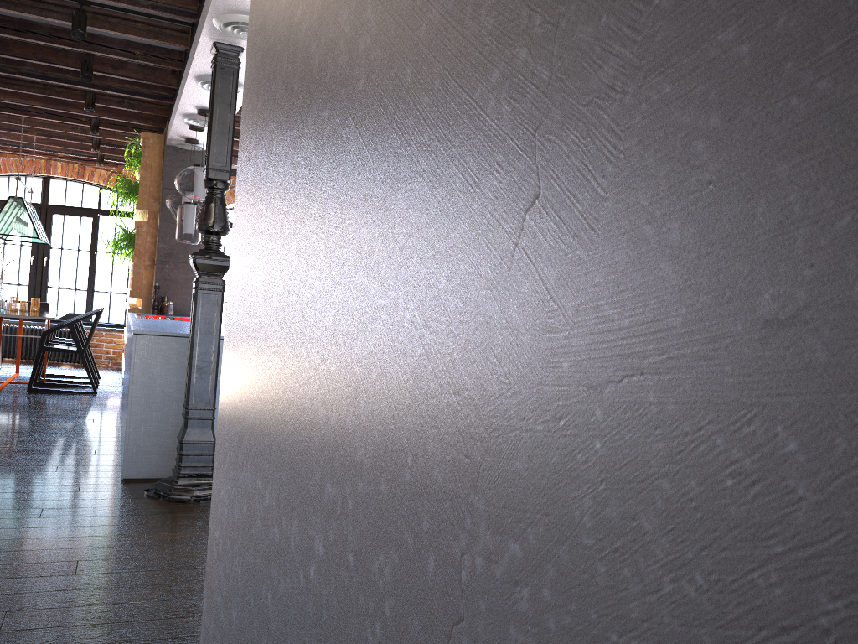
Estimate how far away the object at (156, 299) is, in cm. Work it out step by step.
Endpoints: (157, 284), (155, 315)
Physical size ≈ 28.2 cm
Apparent size = √((157 - 155)² + (315 - 284)²) = 31 px
Focal length ≈ 740 px
Depth = focal length × physical size / apparent size = 740 × 28.2 / 31 = 673.2 cm
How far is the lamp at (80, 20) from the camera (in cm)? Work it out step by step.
Endpoints: (82, 3), (79, 40)
Physical size ≈ 21.8 cm
Apparent size = √((82 - 79)² + (40 - 3)²) = 37 px
Depth = focal length × physical size / apparent size = 740 × 21.8 / 37 = 436.0 cm
